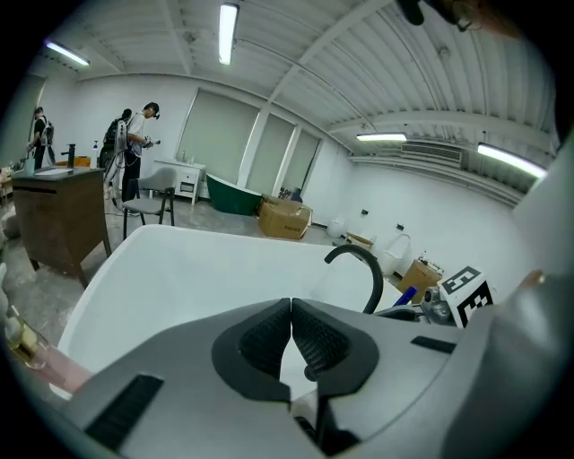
**Need the closer of pixel (329,229) and pixel (228,253) to the camera. Use a full sentence.**
In this photo, of pixel (329,229) and pixel (228,253), the one closer to the camera is pixel (228,253).

**From this vantage point, how far off is pixel (201,149)? A rough figure will do. Tell me briefly.**
The photo places pixel (201,149) at a depth of 256 centimetres.

**Please tell me the depth of pixel (291,167) as seen from the camera. A rough figure will do. Tell me briefly.**
The camera is separated from pixel (291,167) by 368 centimetres.

**Figure out whether pixel (382,180) or pixel (212,308) is nearer the camera. Use a full sentence.**
Comparing pixel (212,308) and pixel (382,180), the smaller distance from the camera belongs to pixel (212,308).

**How far into the scene is pixel (297,122), counting from the camera? A rough figure will do. Tell me briefly.**
The camera sees pixel (297,122) at a depth of 309 centimetres.

**How far from pixel (228,253) is pixel (297,122)? A rough figure will do. Use a full sentence.**
The vector from pixel (297,122) to pixel (228,253) has a length of 389 centimetres.

**Estimate the true distance between pixel (201,149) and pixel (291,167). A rough figure will do. Use a full sentence.**
Pixel (291,167) lies at a distance from pixel (201,149) of about 239 centimetres.

